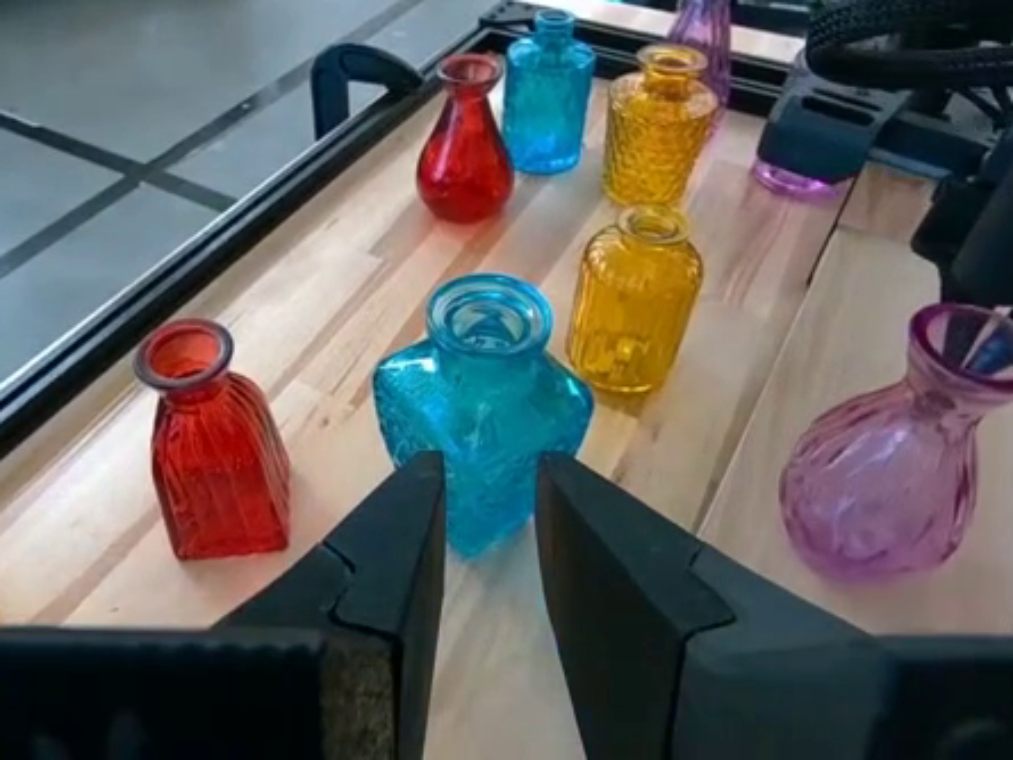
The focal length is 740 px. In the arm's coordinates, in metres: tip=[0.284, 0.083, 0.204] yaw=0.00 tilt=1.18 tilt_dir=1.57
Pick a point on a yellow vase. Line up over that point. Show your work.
Yellow vase: pixel (638, 290)
Going straight down, the gripper lands: below the picture
Gap right in the picture ≈ 0.088 m
Gap up in the picture ≈ 0.220 m
Picture right, in the arm's axes = (cos(yaw), sin(yaw)) = (cos(0.00), sin(0.00)) = (1.000, 0.000)
Picture up, in the arm's axes = (-sin(yaw), cos(yaw)) = (0.000, 1.000)
Move = gap right × picture right + gap up × picture up = 0.088 × (1.000, 0.000) + 0.220 × (0.000, 1.000) = (0.088, 0.220) m
New position = tip + move = (0.284, 0.083) + (0.088, 0.220) = (0.372, 0.303) m
Distance to move = √(0.088² + 0.220²) = 0.237 m
Lined up before moving (within 0.02 m)? 0.237 ≥ 0.02, so no
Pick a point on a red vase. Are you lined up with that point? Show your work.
Red vase: pixel (217, 451)
Going straight down, the gripper lands: below the picture
Gap right in the picture ≈ -0.099 m
Gap up in the picture ≈ 0.125 m
Picture right, in the arm's axes = (cos(yaw), sin(yaw)) = (cos(0.00), sin(0.00)) = (1.000, 0.000)
Picture up, in the arm's axes = (-sin(yaw), cos(yaw)) = (0.000, 1.000)
Move = gap right × picture right + gap up × picture up = -0.099 × (1.000, 0.000) + 0.125 × (0.000, 1.000) = (-0.099, 0.125) m
New position = tip + move = (0.284, 0.083) + (-0.099, 0.125) = (0.185, 0.208) m
Distance to move = √((-0.099)² + 0.125²) = 0.159 m
Lined up (within 0.02 m)? 0.159 ≥ 0.02, so no
